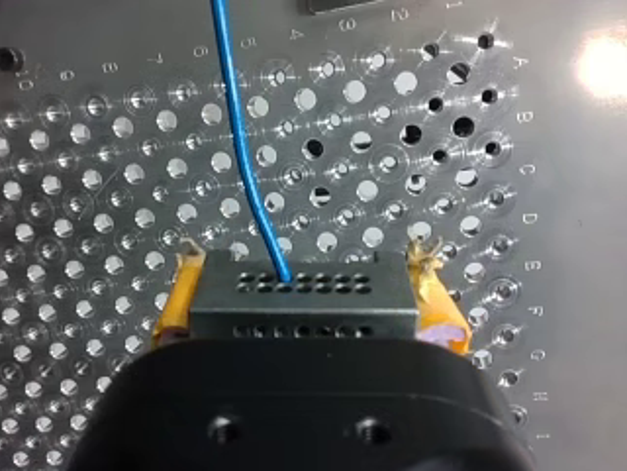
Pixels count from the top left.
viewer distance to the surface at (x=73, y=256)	27 centimeters
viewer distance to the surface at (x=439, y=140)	24 centimeters
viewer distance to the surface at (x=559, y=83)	22 centimeters
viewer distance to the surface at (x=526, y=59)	22 centimeters
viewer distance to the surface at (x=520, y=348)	26 centimeters
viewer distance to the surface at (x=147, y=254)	27 centimeters
